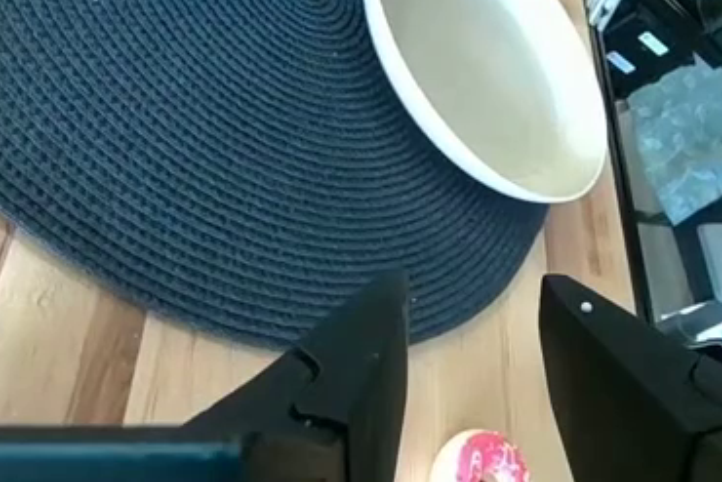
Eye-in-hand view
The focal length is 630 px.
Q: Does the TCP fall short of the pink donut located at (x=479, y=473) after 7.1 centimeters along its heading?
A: Yes.
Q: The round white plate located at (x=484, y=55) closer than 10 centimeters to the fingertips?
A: No.
